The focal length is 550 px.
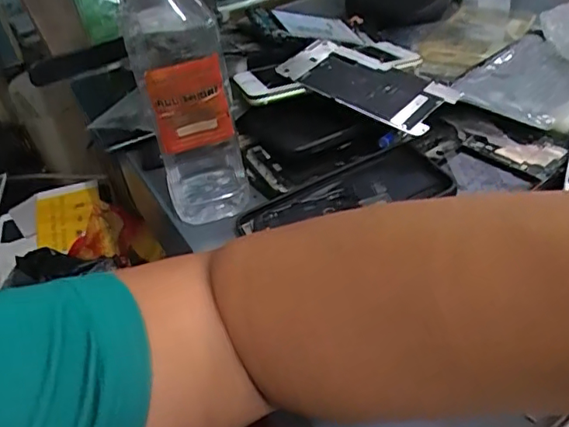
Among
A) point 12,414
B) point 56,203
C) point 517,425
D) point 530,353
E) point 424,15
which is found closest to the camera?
point 530,353

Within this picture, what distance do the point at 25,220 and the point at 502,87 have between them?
3.228 feet

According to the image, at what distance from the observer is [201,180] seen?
1.421ft

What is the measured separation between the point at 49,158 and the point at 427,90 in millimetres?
1472

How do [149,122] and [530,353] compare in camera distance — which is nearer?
[530,353]

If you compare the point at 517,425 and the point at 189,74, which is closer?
the point at 517,425

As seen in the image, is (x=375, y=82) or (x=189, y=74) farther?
(x=375, y=82)

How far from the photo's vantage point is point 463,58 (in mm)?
522

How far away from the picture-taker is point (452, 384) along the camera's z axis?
0.174m

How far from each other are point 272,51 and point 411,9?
0.666ft

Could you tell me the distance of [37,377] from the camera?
19.3 cm

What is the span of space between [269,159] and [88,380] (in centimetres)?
26.5

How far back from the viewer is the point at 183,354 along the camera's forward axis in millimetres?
218

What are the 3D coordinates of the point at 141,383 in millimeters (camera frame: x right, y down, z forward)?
(-52, 62, 198)

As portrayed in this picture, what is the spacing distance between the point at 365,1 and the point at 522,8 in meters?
0.214

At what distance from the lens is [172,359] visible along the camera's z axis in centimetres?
21.7

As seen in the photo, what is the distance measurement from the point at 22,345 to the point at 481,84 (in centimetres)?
38.1

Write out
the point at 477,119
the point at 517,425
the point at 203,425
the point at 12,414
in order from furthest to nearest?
the point at 477,119
the point at 517,425
the point at 203,425
the point at 12,414

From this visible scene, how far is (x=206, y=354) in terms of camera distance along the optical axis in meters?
0.219

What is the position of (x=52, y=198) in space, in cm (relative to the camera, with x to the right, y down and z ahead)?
(-43.9, -2.9, 103.1)

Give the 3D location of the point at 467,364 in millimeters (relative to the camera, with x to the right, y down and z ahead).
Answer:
(55, 45, 163)

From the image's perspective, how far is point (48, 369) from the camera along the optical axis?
0.196 meters

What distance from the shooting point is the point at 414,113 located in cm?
40.8
